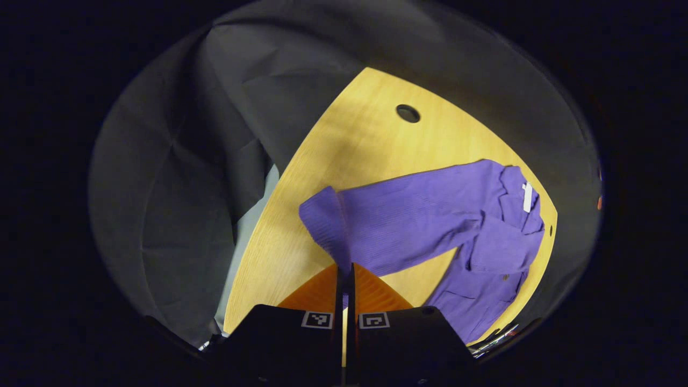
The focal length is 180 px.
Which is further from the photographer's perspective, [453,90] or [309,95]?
[309,95]

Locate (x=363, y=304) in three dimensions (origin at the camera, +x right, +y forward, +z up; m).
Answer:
(0.012, 0.083, -0.071)

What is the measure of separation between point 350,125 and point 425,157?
0.479 ft

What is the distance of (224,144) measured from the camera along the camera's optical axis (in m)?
0.554

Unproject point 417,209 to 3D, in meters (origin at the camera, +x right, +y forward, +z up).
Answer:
(0.115, 0.249, -0.020)

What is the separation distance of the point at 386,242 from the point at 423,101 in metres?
0.353

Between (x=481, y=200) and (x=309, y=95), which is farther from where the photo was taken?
(x=309, y=95)

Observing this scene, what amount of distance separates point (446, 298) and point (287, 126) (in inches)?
28.51

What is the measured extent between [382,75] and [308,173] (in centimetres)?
34.0

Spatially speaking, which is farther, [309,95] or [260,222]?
[309,95]

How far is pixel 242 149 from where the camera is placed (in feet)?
2.143

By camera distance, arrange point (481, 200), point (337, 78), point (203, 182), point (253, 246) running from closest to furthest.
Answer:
1. point (253, 246)
2. point (481, 200)
3. point (337, 78)
4. point (203, 182)

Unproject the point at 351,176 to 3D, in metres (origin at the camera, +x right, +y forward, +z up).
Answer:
(0.012, 0.253, 0.037)

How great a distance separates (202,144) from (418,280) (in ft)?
2.615

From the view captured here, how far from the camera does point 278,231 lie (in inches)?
8.84

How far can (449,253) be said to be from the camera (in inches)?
9.45

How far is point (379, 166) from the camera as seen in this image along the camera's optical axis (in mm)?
260

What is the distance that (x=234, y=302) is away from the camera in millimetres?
188

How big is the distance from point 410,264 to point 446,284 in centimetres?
9.6

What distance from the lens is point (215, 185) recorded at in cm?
57.3

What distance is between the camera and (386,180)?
0.258 meters

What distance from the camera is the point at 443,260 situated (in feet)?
0.775

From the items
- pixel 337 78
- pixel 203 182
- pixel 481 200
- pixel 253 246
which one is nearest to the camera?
pixel 253 246
